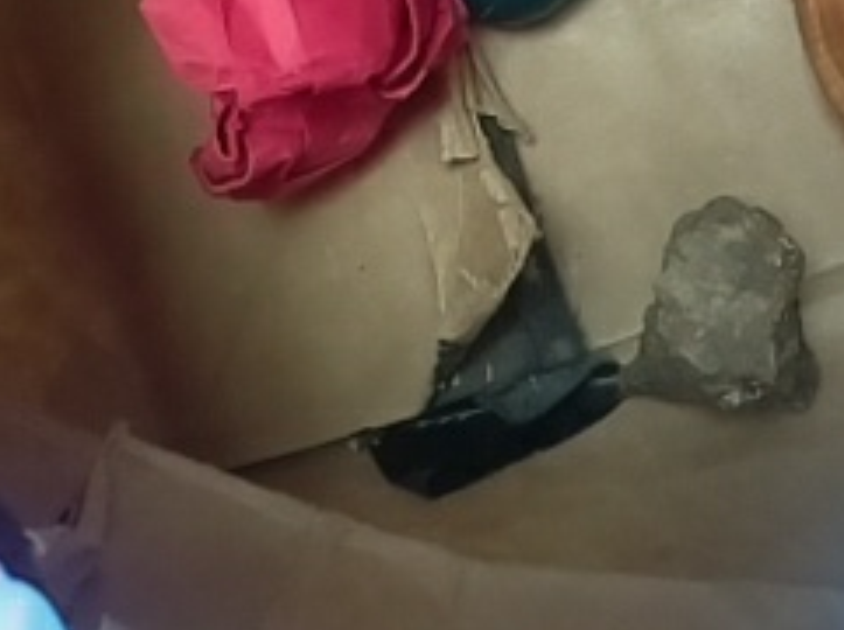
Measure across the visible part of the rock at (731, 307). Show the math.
Physical size ≈ 3.3 cm
Opposite edges: (715, 404), (749, 204)
Size in the image = √((749 − 715)² + (404 − 204)²) = 203 px
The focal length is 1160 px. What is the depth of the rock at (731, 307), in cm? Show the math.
Depth = focal length × physical size / size in the image = 1160 × 3.3 / 203 = 18.9 cm
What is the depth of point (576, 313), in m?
0.217
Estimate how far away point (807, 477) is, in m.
0.189
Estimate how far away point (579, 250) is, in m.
0.216
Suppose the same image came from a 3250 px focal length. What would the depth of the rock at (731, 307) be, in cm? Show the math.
Depth = focal length × physical size / size in the image = 3250 × 3.3 / 203 = 52.8 cm
